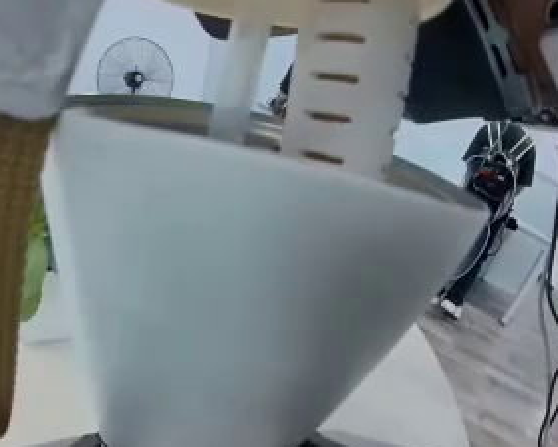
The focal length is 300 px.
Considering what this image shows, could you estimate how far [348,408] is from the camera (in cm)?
20.1

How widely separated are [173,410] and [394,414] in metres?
0.226

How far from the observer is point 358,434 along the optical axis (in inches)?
7.16

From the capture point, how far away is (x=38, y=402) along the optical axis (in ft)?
0.404

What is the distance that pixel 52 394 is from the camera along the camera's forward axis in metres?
0.132

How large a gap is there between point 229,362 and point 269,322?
0.010 meters

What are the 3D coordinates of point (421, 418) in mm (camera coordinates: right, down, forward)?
(125, 149, 210)

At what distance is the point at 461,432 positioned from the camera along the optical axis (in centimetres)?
20.7

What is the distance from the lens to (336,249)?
0.034 metres

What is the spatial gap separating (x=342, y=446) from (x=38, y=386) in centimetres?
18.8

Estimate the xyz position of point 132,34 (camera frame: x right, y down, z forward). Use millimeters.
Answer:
(-1324, -1956, 2630)

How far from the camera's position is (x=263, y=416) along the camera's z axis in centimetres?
4.9

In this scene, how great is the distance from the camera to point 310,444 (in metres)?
0.073

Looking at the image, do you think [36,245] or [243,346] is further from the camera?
[36,245]

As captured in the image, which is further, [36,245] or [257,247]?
[36,245]

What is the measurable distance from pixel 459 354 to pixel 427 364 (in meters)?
1.882

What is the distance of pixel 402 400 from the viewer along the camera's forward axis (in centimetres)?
22.3

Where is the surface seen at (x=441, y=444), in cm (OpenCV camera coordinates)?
(13.8, 16.0, 19.0)
